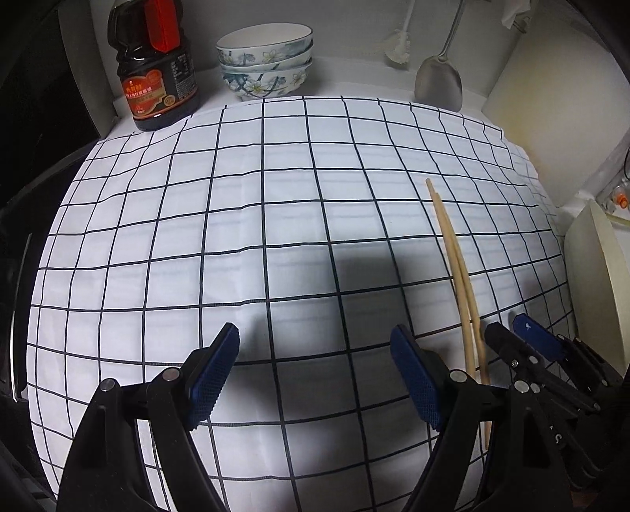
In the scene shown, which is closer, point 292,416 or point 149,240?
point 292,416

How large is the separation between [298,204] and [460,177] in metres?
0.194

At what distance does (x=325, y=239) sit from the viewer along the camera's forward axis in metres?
0.177

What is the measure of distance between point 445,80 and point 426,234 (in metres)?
0.266

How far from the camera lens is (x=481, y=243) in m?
0.193

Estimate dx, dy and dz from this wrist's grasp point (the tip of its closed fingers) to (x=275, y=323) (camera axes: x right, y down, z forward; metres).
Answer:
(-0.024, 0.003, 0.017)

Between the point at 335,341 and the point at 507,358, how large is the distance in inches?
4.60

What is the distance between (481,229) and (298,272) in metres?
0.188

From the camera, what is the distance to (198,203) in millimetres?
182

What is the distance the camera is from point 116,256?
0.153 m

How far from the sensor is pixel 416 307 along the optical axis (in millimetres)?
161

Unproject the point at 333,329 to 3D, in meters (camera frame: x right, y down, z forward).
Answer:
(0.012, 0.042, 0.149)

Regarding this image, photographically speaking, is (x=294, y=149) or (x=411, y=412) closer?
(x=411, y=412)

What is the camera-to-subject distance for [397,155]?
229 millimetres

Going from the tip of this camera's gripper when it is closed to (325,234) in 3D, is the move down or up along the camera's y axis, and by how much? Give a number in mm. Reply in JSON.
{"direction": "up", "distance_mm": 56}

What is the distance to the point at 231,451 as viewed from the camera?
0.106 meters

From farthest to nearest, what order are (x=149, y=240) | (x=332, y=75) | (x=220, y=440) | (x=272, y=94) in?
(x=332, y=75) > (x=272, y=94) > (x=149, y=240) > (x=220, y=440)

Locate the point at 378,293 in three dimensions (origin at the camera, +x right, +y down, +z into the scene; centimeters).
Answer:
(4.5, 2.1, 16.3)

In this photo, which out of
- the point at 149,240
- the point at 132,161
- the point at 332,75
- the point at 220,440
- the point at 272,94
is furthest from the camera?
the point at 332,75

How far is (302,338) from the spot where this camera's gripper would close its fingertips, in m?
0.020

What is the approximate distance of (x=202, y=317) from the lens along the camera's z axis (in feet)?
0.470

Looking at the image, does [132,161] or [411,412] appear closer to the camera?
[411,412]

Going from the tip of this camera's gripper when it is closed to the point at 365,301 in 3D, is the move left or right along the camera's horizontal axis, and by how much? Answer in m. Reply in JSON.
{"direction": "right", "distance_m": 0.035}

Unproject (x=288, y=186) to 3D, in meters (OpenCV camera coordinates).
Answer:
(-0.022, -0.064, 0.195)

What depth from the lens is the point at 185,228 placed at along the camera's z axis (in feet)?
0.560

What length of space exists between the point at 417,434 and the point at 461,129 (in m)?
0.366
